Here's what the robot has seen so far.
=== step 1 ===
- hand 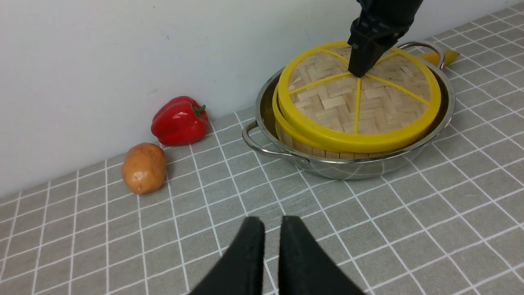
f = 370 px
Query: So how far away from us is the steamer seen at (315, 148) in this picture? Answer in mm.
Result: Approx. 483 millimetres
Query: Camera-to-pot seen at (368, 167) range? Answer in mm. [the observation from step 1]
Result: Approx. 467 millimetres
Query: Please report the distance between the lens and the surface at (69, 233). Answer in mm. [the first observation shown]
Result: Approx. 531 millimetres
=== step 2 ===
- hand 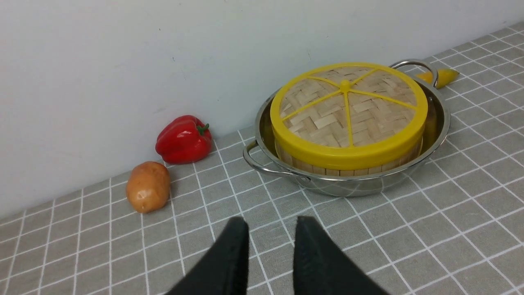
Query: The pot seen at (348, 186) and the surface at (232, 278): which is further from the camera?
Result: The pot seen at (348, 186)
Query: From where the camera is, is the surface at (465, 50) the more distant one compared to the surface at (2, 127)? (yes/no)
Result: Yes
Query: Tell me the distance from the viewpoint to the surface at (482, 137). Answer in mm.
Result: Approx. 572 millimetres
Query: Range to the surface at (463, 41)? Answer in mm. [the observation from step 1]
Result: Approx. 739 millimetres
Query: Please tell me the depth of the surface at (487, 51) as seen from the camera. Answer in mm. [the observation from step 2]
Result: Approx. 759 millimetres
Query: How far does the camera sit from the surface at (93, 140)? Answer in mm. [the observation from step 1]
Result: Approx. 617 millimetres
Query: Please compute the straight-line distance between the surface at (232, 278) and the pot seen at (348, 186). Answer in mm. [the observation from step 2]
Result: Approx. 410 millimetres
